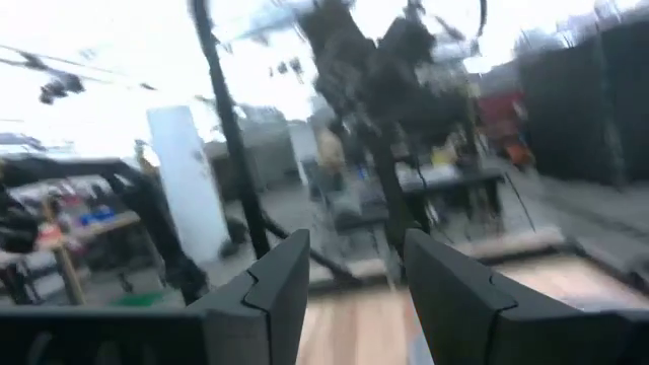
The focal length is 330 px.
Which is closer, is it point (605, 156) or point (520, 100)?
point (605, 156)

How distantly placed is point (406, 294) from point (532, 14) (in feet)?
14.107

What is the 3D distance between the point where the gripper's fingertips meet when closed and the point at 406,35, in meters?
0.294

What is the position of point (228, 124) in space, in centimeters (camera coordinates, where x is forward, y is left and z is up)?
(80.1, 23.8, 14.7)

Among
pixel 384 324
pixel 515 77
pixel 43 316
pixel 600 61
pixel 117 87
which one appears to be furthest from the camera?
pixel 515 77

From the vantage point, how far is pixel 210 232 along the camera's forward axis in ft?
13.818

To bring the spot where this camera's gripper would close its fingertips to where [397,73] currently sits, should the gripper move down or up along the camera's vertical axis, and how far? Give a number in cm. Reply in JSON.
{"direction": "up", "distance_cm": 12.0}

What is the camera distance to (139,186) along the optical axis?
826mm

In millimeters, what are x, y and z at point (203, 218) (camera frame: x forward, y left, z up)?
(4156, 1558, -428)

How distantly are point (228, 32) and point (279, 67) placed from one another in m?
0.764

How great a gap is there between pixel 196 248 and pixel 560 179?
474.2 centimetres

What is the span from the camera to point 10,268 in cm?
300.5

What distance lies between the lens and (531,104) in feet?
13.870

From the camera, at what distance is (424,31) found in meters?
0.334

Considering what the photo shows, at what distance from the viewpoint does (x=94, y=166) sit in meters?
0.738

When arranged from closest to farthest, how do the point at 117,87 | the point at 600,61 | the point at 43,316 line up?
the point at 43,316
the point at 600,61
the point at 117,87

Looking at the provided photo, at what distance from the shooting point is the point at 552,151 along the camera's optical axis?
4.111 meters

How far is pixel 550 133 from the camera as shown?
13.381 ft

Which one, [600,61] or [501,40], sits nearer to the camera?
[600,61]

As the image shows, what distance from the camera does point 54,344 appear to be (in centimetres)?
3.6

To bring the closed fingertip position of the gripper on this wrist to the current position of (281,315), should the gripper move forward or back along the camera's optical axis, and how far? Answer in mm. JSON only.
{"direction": "back", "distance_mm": 41}

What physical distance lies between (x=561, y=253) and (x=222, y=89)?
35.18 inches

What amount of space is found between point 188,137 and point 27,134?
166.6cm

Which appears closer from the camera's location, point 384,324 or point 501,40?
point 384,324

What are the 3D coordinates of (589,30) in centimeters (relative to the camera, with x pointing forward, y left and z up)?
(338.6, -272.6, 159.4)

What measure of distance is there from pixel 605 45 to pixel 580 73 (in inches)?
12.79

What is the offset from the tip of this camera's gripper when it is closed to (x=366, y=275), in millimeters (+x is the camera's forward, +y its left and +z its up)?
(757, -94, -219)
